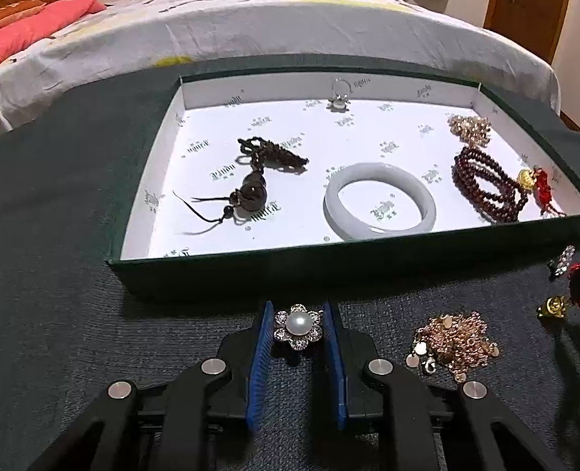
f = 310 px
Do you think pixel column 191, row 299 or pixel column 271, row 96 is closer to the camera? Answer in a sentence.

Pixel column 191, row 299 is closer to the camera.

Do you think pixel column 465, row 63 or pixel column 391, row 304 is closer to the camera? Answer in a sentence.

Pixel column 391, row 304 is closer to the camera.

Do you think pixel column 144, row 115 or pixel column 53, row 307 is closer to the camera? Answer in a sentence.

Pixel column 53, row 307 is closer to the camera.

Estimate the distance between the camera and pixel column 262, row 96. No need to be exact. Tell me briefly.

Maybe 0.27 metres.

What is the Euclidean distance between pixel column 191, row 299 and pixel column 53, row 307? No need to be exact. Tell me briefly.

Looks like 0.09 metres.

